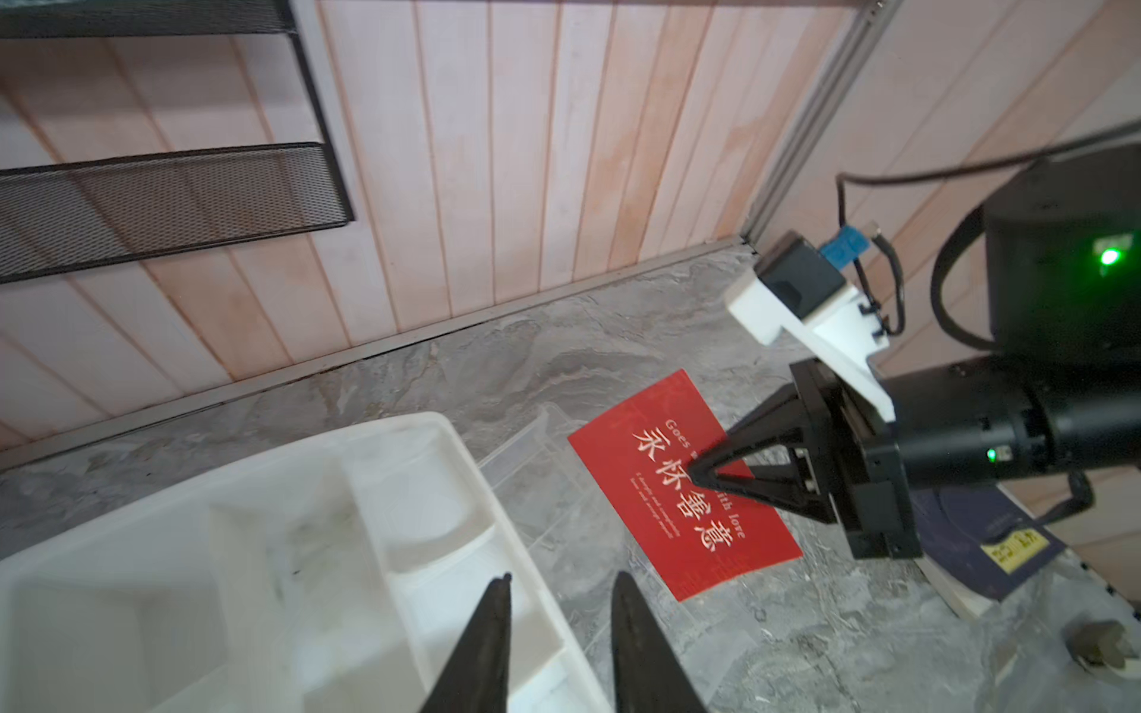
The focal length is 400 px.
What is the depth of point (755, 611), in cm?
40.4
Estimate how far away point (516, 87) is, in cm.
41.9
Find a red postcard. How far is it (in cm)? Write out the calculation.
Pixel: (707, 536)
Edge pixels: (624, 402), (738, 575)
Apparent span = √((738 - 624)² + (575 - 402)²) = 207 px
Physical span ≈ 12.3 cm
Distance = focal length · physical span / apparent span = 400 · 12.3 / 207 = 23.8 cm
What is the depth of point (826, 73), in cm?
60.6
